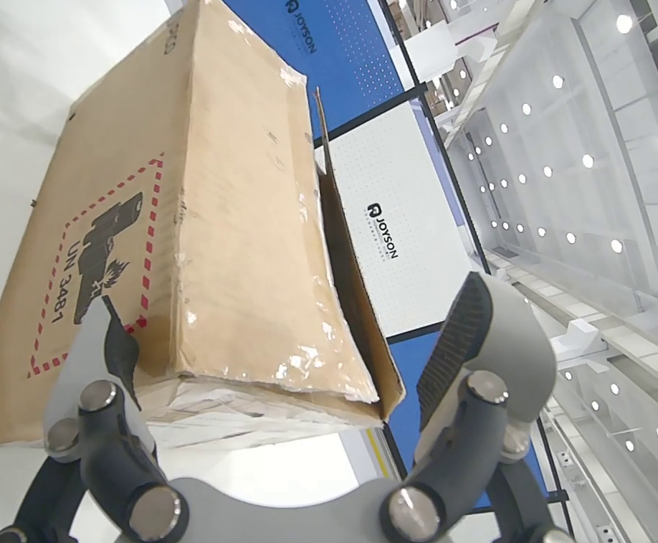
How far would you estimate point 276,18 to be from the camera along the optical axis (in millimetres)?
2126

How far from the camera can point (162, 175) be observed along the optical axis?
16.4 cm

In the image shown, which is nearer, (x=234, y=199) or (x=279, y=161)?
(x=234, y=199)

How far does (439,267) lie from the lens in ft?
8.041

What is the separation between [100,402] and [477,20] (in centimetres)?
652.6

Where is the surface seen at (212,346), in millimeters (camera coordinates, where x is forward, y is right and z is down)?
(128, -44, 30)

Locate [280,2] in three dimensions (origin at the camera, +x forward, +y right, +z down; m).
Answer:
(2.093, -0.312, -1.699)

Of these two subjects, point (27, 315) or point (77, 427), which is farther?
point (27, 315)

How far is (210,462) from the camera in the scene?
0.311m

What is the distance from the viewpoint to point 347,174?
243.9cm

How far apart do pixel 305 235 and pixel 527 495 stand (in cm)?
17.0

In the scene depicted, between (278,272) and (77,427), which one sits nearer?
(77,427)

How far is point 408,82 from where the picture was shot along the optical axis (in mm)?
2041

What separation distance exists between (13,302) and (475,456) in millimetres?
248

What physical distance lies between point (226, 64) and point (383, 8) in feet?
7.419

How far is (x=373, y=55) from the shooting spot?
2.037 meters

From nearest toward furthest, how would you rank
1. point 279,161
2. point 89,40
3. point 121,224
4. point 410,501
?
point 410,501 < point 121,224 < point 279,161 < point 89,40

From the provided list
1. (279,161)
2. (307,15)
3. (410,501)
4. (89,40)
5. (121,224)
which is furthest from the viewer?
(307,15)

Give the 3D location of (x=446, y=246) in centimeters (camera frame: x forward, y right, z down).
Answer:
(241.0, 77.9, -14.1)

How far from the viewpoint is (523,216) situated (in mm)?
7495

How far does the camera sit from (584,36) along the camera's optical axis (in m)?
4.740

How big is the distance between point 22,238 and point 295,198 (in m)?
0.194

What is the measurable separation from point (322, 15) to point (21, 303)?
244.9 cm
